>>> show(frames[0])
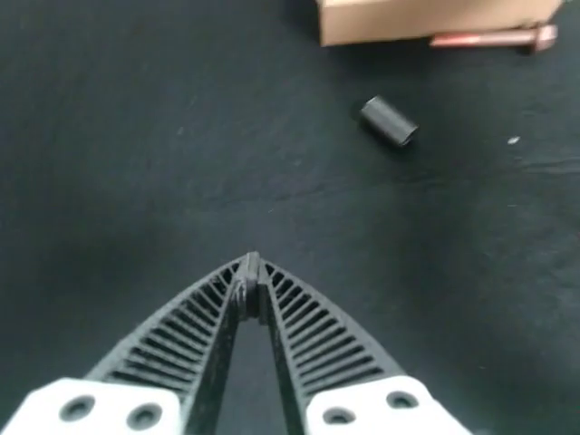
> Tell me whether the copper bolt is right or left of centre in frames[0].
right
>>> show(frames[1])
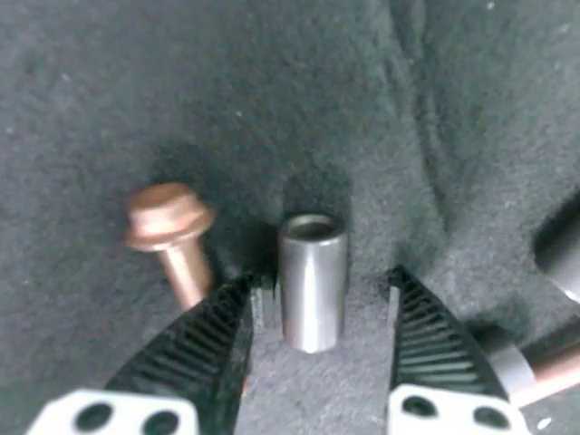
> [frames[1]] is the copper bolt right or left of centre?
left
